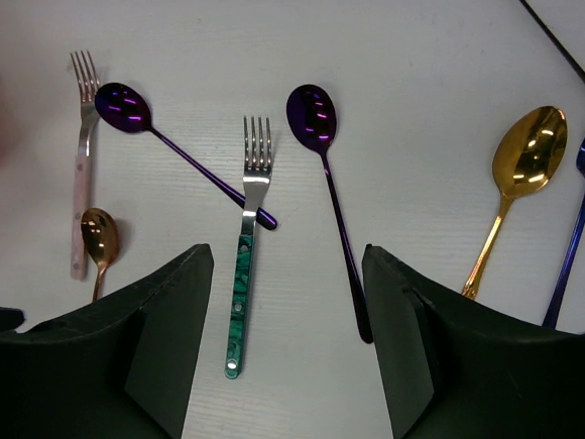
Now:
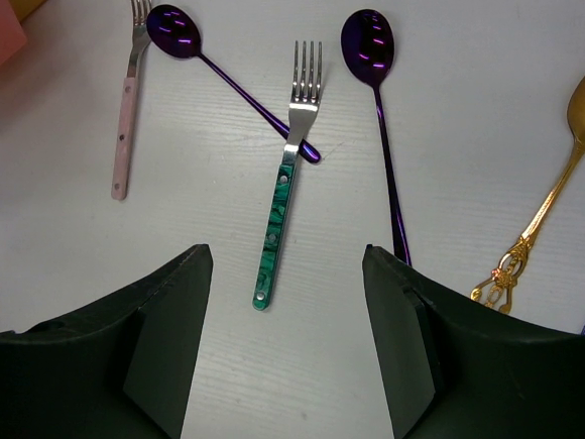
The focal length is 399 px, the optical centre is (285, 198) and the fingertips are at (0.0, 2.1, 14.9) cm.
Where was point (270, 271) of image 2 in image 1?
[239, 340]
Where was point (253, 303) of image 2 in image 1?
[226, 372]
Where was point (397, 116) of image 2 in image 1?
[345, 180]
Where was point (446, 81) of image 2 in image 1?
[385, 145]
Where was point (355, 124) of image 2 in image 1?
[307, 190]
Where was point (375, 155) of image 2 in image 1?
[329, 219]
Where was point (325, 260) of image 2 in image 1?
[291, 323]
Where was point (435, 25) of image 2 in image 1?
[370, 95]
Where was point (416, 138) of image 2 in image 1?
[364, 200]
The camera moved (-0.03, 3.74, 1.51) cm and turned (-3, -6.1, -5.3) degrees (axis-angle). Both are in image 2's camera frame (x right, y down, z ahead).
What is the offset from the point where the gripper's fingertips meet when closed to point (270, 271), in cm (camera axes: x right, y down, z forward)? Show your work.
Same point in image 1: (239, 340)
Lens distortion: small
Corrected for the turn = (239, 340) rotated by (3, 6.1, 5.3) degrees = (270, 313)
Disparity in y = 313 − 271 = 42 px
Pixels from centre = 313 − 198 = 115 px
Depth = (focal length × move down − pixels from centre × move ahead) ÷ disparity = (399 × 3.74 − 115 × 1.51) ÷ 42 = (1492.26 − 173.65) ÷ 42 = 1318.61 ÷ 42 = 31.4 cm
Right of the camera = (x − centre x) × depth ÷ focal length = (270 − 285) × 31.4 ÷ 399 = -1.2 cm
Down from the camera = (y − centre y) × depth ÷ focal length = (271 − 198) × 31.4 ÷ 399 = 5.7 cm
From the fingertips = (right, down, depth) − fingertips = (-1.2, 5.7, 31.4) − (0.0, 2.1, 14.9) = (-1.2, 3.6, 16.5) cm
Would the fingertips close on that exact spot? no
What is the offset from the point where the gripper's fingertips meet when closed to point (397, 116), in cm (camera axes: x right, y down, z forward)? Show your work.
Same point in image 1: (345, 180)
Lens distortion: small
Corrected for the turn = (345, 180) rotated by (3, 6.1, 5.3) degrees = (392, 166)
Disparity in y = 166 − 116 = 50 px
Pixels from centre = 166 − 198 = -32 px
Depth = (focal length × move down − pixels from centre × move ahead) ÷ disparity = (399 × 3.74 − (-32) × 1.51) ÷ 50 = (1492.26 − (-48.32)) ÷ 50 = 1540.58 ÷ 50 = 30.8 cm
Right of the camera = (x − centre x) × depth ÷ focal length = (397 − 285) × 30.8 ÷ 399 = 8.6 cm
Down from the camera = (y − centre y) × depth ÷ focal length = (116 − 198) × 30.8 ÷ 399 = -6.3 cm
From the fingertips = (right, down, depth) − fingertips = (8.6, -6.3, 30.8) − (0.0, 2.1, 14.9) = (8.6, -8.4, 15.9) cm
Would the fingertips close on that exact spot? no
